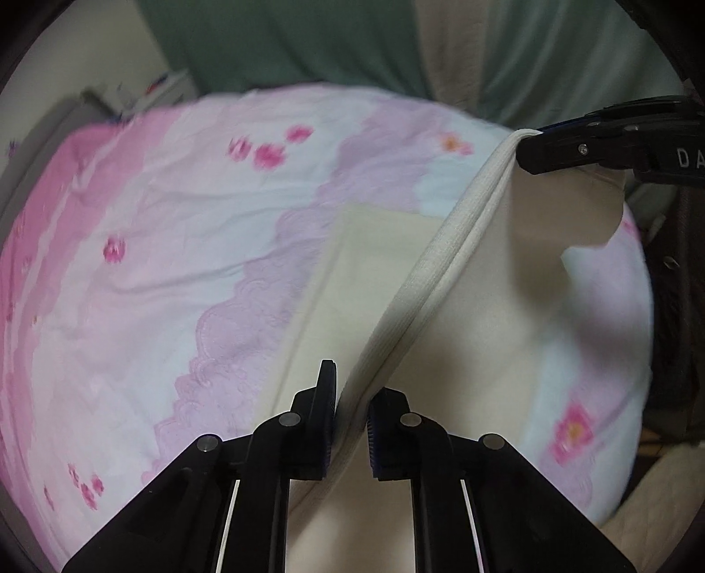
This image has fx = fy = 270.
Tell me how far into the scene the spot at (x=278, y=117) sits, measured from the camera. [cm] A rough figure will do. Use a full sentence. The camera sees the spot at (x=278, y=117) at a depth of 31 cm.
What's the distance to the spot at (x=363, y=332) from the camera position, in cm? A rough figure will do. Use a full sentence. Measured from the camera, the spot at (x=363, y=332) is 25 cm away.
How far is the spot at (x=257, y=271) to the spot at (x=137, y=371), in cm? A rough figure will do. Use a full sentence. Measured point to point, the spot at (x=257, y=271) and the spot at (x=137, y=371) are 18 cm apart.
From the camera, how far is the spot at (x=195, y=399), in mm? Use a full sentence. Looking through the camera, the spot at (x=195, y=399) is about 225 mm away.
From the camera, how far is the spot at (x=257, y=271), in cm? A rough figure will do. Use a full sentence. The spot at (x=257, y=271) is at a depth of 26 cm.
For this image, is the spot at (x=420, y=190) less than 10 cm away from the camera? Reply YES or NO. NO.
